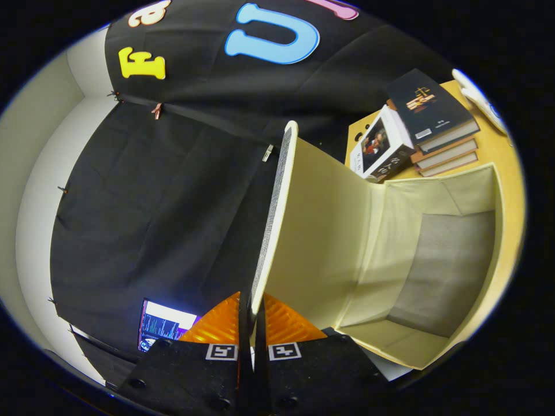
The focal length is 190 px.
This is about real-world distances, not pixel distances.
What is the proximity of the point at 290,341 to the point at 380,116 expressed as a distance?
0.588m

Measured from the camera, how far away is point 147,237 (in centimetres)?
75.4

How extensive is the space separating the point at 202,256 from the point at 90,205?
0.744m

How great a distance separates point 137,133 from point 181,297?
1098 mm

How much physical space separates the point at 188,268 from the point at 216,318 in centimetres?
84.6

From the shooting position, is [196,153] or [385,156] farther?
[196,153]

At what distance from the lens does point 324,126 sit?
32.66 inches

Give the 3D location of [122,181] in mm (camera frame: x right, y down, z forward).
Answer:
(-811, -174, 750)

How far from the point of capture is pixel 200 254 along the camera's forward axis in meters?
0.829

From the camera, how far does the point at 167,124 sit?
0.884 m

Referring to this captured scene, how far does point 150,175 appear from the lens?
81.2cm

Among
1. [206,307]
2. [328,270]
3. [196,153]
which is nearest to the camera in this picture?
[328,270]

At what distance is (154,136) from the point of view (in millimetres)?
849

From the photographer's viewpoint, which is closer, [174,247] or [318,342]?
[318,342]

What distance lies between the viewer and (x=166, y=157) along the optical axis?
0.855 m

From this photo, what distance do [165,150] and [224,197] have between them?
457mm

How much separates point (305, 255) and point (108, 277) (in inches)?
42.03

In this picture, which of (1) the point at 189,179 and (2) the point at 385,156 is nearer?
(2) the point at 385,156

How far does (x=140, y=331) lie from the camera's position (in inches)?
21.46

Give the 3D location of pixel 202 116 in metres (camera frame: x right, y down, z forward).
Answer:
(-0.415, -0.619, 0.919)

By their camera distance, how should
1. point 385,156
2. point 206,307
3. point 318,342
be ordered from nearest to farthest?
1. point 318,342
2. point 385,156
3. point 206,307

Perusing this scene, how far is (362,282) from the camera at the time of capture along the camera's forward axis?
23.1 cm

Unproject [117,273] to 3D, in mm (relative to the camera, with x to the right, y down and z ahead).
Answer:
(-812, 382, 658)
